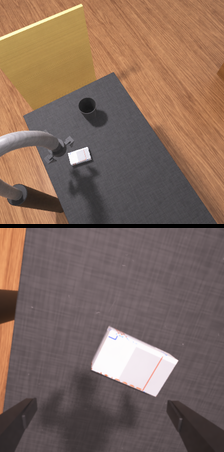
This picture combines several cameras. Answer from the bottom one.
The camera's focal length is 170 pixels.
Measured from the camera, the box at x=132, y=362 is 207 millimetres away.
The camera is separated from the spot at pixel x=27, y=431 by 248 millimetres.
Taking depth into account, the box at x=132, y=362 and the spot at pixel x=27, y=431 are 199 millimetres apart.
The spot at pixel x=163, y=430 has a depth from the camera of 272 millimetres.
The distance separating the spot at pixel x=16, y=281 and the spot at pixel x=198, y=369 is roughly 1001 millimetres.
